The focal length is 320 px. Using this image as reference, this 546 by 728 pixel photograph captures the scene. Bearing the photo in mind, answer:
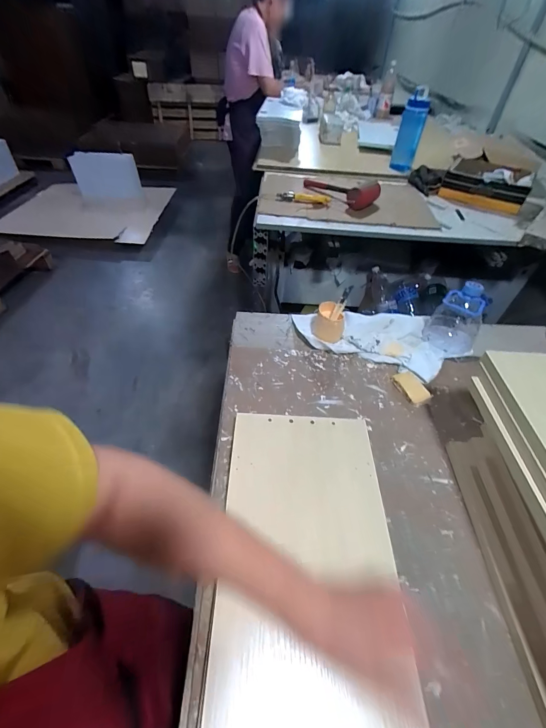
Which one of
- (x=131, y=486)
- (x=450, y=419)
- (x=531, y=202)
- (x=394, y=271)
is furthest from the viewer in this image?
(x=394, y=271)

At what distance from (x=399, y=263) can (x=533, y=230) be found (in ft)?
1.718

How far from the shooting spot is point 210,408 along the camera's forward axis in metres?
1.501

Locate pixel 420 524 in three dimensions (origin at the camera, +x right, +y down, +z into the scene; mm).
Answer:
(197, 214, 426)

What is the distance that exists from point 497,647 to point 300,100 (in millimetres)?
2115

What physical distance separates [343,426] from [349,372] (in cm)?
14.8

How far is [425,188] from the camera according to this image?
4.425 ft

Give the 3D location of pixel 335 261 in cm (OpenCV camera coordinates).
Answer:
(30.0, -49.2, 152.5)

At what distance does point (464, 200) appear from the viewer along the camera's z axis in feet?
4.243

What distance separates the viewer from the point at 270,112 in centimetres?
146.0

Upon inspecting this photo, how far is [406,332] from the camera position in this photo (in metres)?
0.662

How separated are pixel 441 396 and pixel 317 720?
1.552ft

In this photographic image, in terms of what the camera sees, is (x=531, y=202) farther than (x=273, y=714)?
Yes

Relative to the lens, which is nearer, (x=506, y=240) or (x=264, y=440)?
(x=264, y=440)

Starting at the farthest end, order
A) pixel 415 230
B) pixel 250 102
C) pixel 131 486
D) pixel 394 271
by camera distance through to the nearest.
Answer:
pixel 250 102, pixel 394 271, pixel 415 230, pixel 131 486

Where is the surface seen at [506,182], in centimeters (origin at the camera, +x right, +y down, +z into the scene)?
(88.0, -68.4, 120.0)

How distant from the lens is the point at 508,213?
1.227 meters

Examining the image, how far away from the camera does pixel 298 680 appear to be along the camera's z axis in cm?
30.3

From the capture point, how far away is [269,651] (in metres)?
0.314

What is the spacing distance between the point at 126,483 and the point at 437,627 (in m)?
0.369

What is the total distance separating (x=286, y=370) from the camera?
0.594 m

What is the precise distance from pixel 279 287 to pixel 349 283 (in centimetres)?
36.7

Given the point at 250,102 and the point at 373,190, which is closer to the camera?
the point at 373,190
